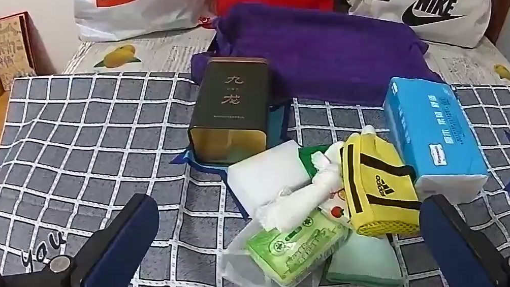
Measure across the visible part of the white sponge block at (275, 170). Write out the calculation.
Real size ≈ 7.4 cm
Endpoints: (235, 195), (299, 156)
Size in the image = √((299 - 235)² + (195 - 156)²) = 75 px
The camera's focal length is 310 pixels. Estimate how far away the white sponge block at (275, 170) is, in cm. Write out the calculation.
Depth = focal length · real size / size in the image = 310 · 7.4 / 75 = 30.6 cm
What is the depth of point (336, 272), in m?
0.245
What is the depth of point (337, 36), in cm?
55.0
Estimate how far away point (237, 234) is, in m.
0.274
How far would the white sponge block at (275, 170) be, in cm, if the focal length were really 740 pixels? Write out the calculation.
Depth = focal length · real size / size in the image = 740 · 7.4 / 75 = 73.0 cm
